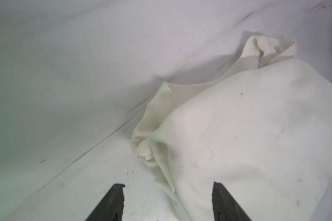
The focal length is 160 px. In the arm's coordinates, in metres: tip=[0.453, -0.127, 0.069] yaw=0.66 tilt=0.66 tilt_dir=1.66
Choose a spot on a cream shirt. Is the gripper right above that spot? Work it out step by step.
Cream shirt: at (249, 141)
Where the gripper would land: (136, 164)
Error right in the image ≈ 0.122 m
Error up in the image ≈ 0.014 m
Image right, in the arm's axes = (cos(yaw), sin(yaw)) = (cos(0.66), sin(0.66)) = (0.790, 0.613)
Image up, in the arm's axes = (-sin(yaw), cos(yaw)) = (-0.613, 0.790)
Move = error right · image right + error up · image up = 0.122 · (0.790, 0.613) + 0.014 · (-0.613, 0.790) = (0.088, 0.086) m
Goal = tip + move = (0.453, -0.127) + (0.088, 0.086) = (0.541, -0.041) m
Distance to move = √(0.088² + 0.086²) = 0.123 m
Lined up (within 0.02 m)? 0.123 ≥ 0.02, so no
